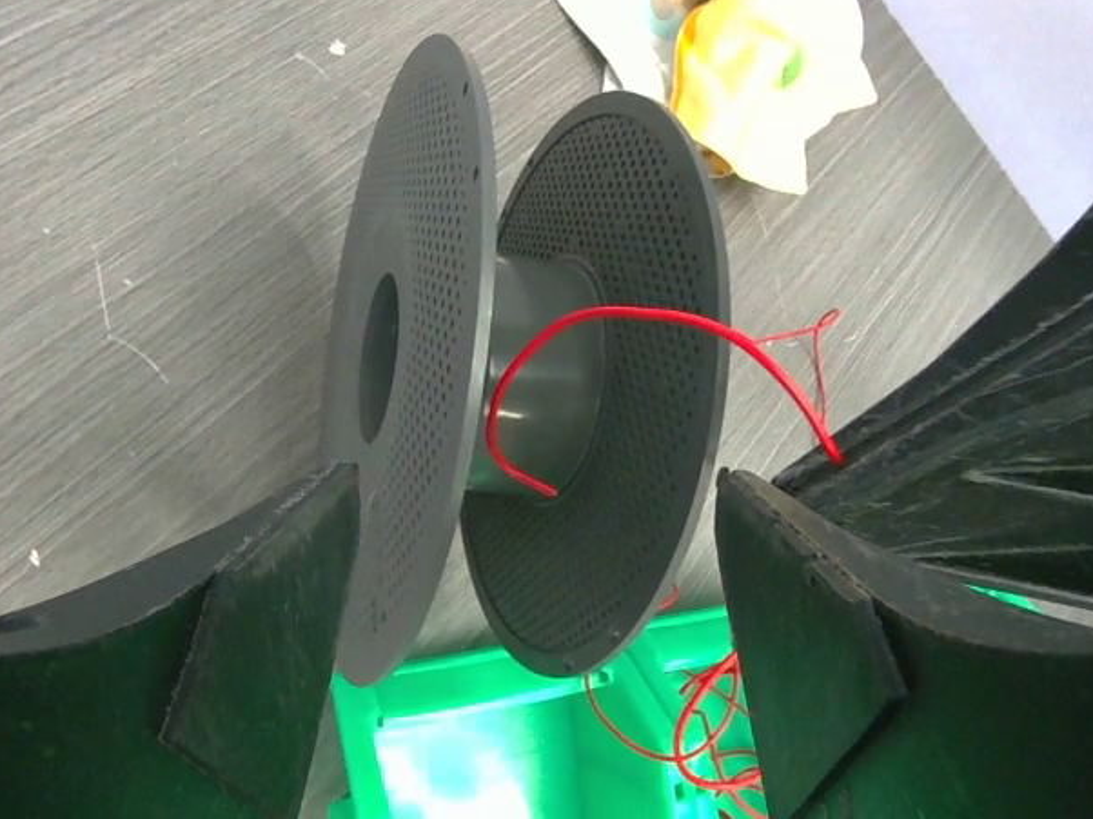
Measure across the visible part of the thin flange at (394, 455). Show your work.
True size ≈ 17.3 cm
Edges: (366, 683), (446, 39)
Size in pixels = √((446 − 366)² + (683 − 39)²) = 649 px
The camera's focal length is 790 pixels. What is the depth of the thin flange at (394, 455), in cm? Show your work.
Distance from the camera = focal length × true size / size in pixels = 790 × 17.3 / 649 = 21.1 cm
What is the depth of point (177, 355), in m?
0.32
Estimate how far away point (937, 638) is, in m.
0.07
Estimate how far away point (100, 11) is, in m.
0.34
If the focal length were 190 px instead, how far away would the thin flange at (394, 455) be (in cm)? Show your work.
Distance from the camera = focal length × true size / size in pixels = 190 × 17.3 / 649 = 5.1 cm
